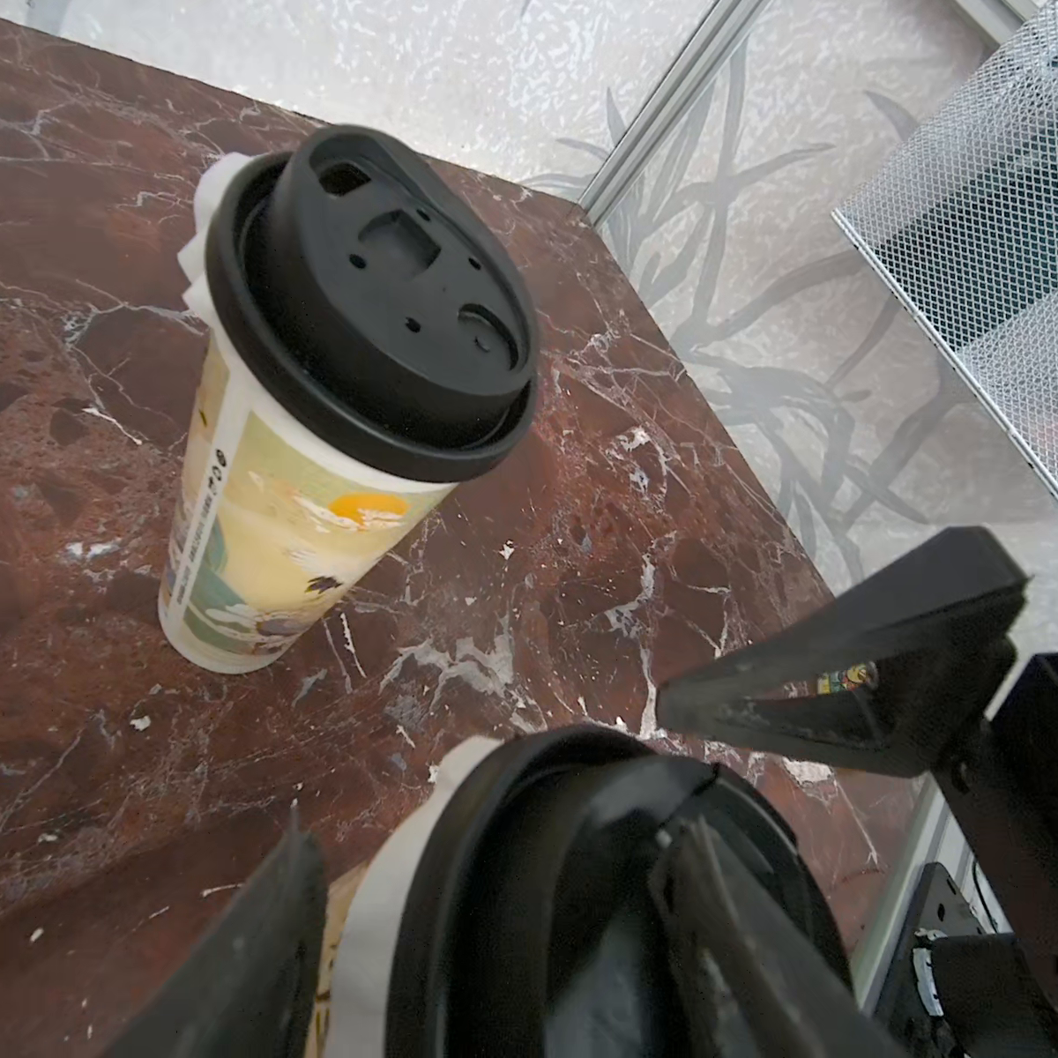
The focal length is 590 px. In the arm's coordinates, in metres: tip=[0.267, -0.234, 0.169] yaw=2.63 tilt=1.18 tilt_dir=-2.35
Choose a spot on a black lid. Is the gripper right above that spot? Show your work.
Black lid: pixel (372, 302)
Going straight down, the gripper lands at: (495, 862)
Gap right in the image ~ -0.039 m
Gap up in the image ~ 0.095 m
Image right, in the arm's axes = (cos(yaw), sin(yaw)) = (cos(2.63), sin(2.63)) = (-0.872, 0.490)
Image up, in the arm's axes = (-sin(yaw), cos(yaw)) = (-0.490, -0.872)
Move = gap right * image right + gap up * image up = -0.039 * (-0.872, 0.490) + 0.095 * (-0.490, -0.872) = (-0.013, -0.102) m
New position = tip + move = (0.267, -0.234) + (-0.013, -0.102) = (0.254, -0.336) m
Length of the move = sqrt((-0.013)**2 + (-0.102)**2) = 0.103 m
Lined up (within 0.02 m)? 0.103 >= 0.02, so no
